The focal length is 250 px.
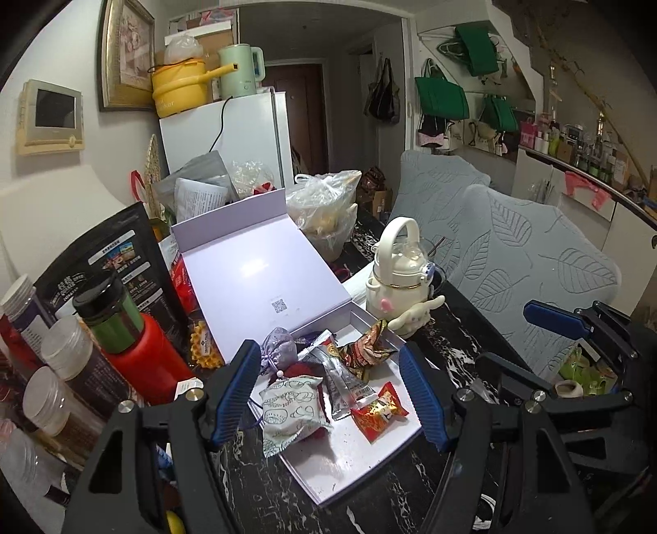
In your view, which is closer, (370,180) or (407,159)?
(407,159)

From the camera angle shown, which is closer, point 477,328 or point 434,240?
point 477,328

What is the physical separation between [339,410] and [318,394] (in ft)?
0.198

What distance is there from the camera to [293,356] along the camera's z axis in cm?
33.1

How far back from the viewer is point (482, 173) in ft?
2.113

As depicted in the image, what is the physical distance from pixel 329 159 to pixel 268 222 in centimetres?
367.8

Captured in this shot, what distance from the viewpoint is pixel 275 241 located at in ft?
1.470

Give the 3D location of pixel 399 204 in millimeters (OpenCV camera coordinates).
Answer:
(302, -305, 990)

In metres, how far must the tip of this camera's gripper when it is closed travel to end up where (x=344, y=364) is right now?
0.230

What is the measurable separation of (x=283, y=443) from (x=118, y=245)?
34.0 centimetres

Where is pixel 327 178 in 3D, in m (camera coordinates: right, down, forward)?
(0.000, -0.214, 0.510)

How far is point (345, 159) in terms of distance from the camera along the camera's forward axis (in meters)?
3.263

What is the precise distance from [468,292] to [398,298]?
0.330m

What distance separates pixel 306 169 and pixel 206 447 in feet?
13.322

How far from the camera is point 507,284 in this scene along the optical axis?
1.526 feet

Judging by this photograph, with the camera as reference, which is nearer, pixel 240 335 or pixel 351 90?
pixel 240 335

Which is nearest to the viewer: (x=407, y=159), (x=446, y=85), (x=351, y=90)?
(x=407, y=159)

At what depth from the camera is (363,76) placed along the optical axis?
219.1 cm

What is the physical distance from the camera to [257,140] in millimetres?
858

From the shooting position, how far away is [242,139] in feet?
2.730

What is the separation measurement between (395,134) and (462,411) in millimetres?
2314

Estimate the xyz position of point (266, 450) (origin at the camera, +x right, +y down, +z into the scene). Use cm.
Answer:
(-6.4, 18.3, 21.7)

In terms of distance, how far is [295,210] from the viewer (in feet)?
1.591

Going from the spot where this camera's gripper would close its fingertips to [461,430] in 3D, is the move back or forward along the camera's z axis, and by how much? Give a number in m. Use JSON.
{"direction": "back", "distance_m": 0.071}

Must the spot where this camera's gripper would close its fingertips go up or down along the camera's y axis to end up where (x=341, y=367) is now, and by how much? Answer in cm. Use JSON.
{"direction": "down", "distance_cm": 8.4}

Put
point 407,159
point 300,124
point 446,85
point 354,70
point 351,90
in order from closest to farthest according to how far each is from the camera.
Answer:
point 407,159 < point 446,85 < point 354,70 < point 351,90 < point 300,124

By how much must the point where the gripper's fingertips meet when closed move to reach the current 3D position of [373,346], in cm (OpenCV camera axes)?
(6.4, 6.0, 20.7)
